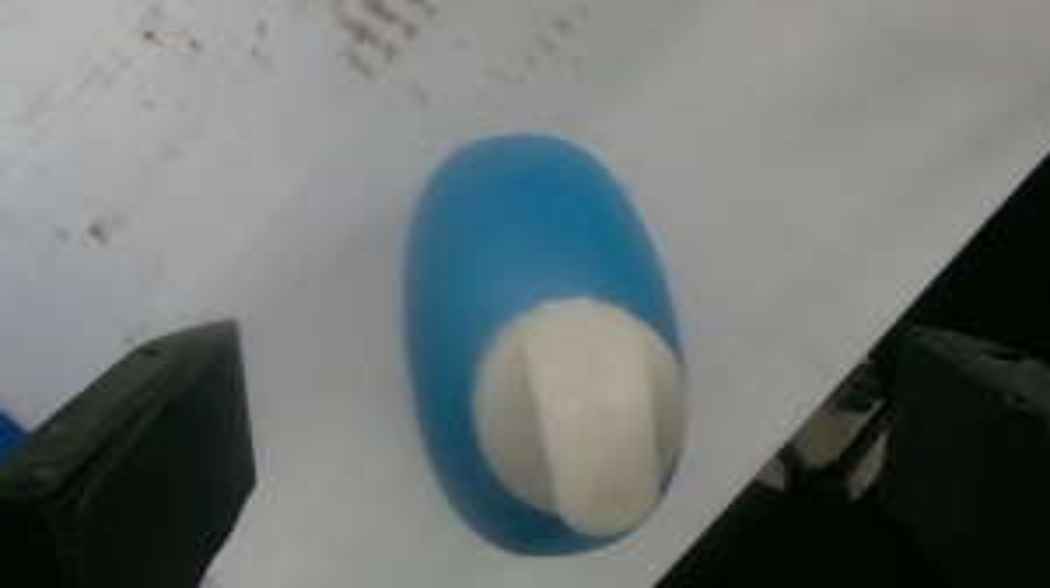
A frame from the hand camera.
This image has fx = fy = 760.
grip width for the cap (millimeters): 32
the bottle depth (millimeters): 114
